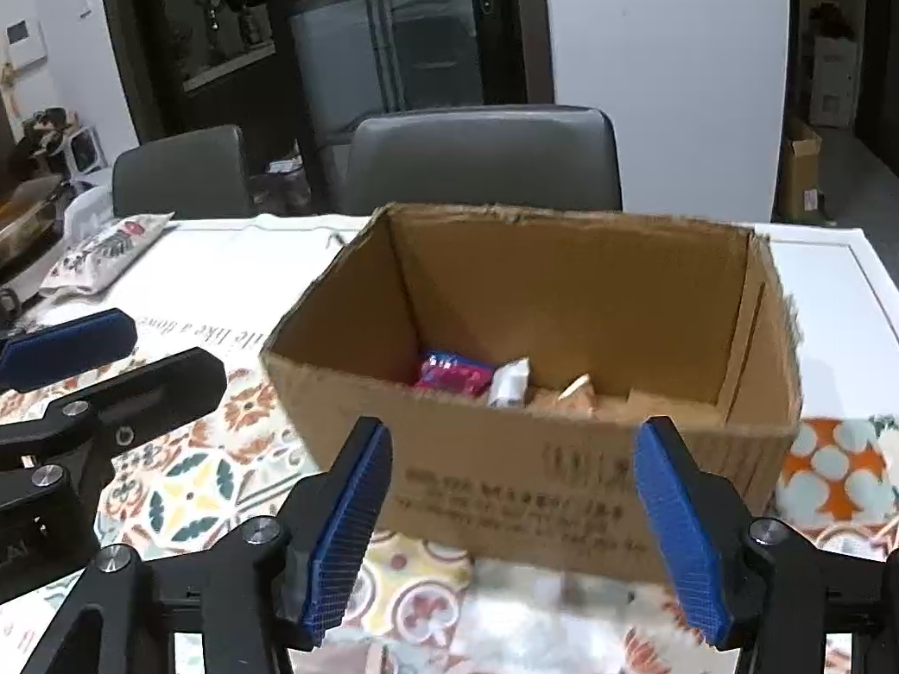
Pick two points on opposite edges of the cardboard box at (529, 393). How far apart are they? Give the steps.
Real size ≈ 19.9 cm
Edges: (515, 560), (546, 211)
Size in pixels = √((546 − 515)² + (560 − 211)²) = 350 px
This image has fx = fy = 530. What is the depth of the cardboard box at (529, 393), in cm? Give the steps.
Depth = focal length × real size / size in pixels = 530 × 19.9 / 350 = 30.1 cm
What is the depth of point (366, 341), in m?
0.323
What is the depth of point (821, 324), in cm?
42.3
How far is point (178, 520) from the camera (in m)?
0.309
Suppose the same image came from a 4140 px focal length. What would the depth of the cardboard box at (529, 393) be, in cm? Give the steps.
Depth = focal length × real size / size in pixels = 4140 × 19.9 / 350 = 235.4 cm
